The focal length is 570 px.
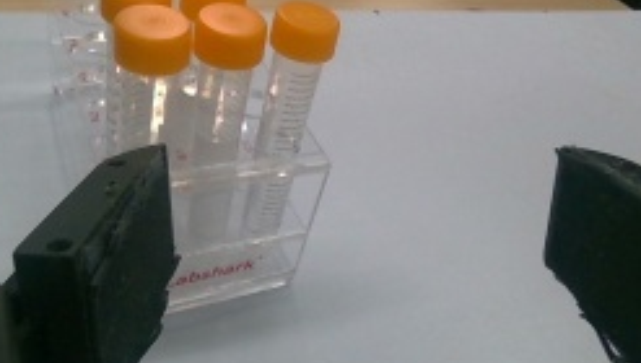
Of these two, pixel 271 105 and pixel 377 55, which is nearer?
pixel 271 105

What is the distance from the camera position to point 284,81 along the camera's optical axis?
0.592ft

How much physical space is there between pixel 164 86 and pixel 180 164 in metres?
0.034

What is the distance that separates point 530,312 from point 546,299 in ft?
0.048

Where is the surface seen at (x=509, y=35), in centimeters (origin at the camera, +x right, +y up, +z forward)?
(16.6, 12.9, 49.8)

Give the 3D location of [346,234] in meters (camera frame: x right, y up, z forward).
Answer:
(0.012, -0.026, 0.278)

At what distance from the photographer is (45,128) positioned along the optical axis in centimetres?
28.4

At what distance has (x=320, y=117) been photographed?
1.131ft

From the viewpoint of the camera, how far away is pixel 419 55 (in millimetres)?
431

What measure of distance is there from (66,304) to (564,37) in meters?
0.542

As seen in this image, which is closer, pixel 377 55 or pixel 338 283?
pixel 338 283

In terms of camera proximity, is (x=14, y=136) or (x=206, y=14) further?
(x=14, y=136)

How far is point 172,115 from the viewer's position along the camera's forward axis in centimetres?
17.4

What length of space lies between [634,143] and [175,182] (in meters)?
0.358

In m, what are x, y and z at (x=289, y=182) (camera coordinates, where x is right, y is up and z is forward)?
(-0.012, 0.000, 0.206)

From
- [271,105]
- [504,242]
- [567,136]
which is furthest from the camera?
[567,136]

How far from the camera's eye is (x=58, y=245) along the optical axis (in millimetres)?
67

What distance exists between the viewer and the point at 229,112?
0.584ft

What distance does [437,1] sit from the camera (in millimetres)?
570

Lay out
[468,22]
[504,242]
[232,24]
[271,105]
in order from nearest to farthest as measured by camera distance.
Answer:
[232,24] → [271,105] → [504,242] → [468,22]

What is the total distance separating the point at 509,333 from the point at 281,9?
0.178 meters

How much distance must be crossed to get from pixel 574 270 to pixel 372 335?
0.509 feet

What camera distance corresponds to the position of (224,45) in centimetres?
15.7
